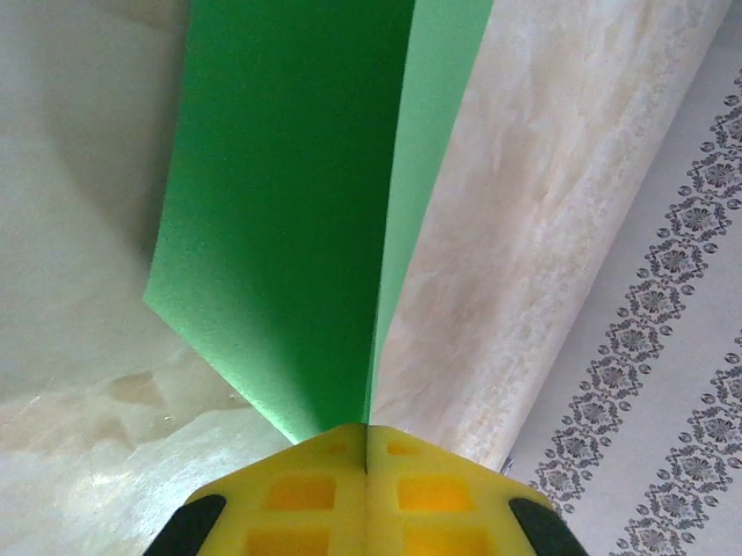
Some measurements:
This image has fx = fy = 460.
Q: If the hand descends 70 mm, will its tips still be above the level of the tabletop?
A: No.
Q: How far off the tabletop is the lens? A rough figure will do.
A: The camera is at 76 mm.
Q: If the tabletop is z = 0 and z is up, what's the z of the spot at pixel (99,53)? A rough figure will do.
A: Its height is 0 mm.
